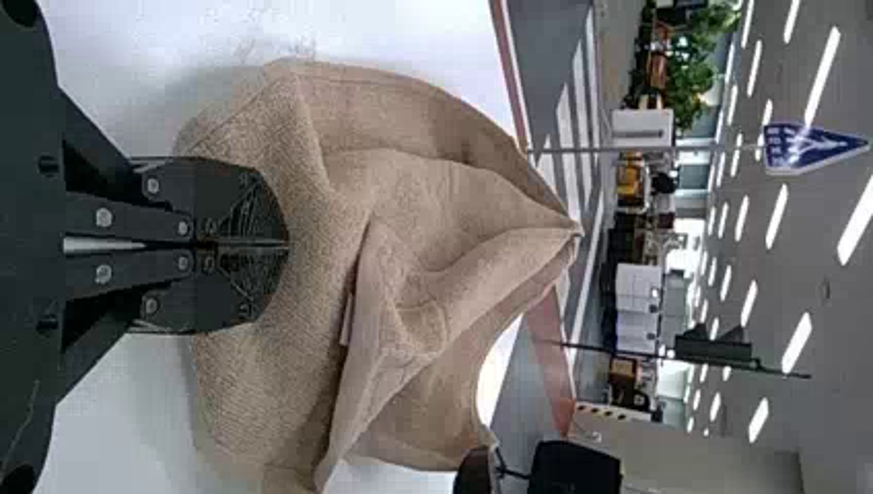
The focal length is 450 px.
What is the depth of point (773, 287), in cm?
660.3
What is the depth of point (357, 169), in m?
0.240
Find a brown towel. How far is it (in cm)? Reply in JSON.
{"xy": [386, 178], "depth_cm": 26.0}
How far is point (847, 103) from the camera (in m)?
4.665
